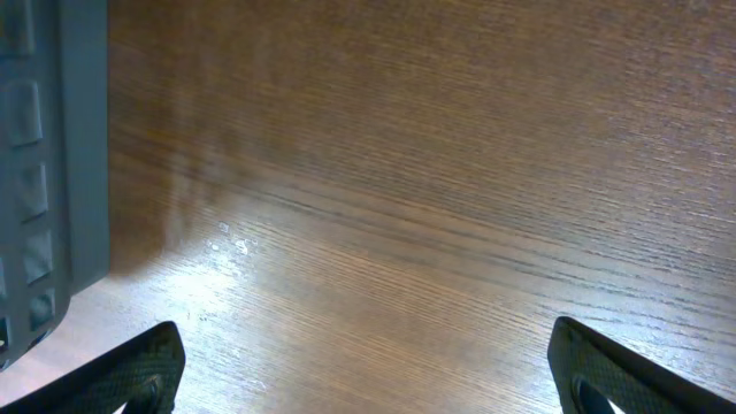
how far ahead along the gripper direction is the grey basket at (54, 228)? Roughly 90 millimeters.
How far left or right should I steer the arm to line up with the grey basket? 157 millimeters to the left.
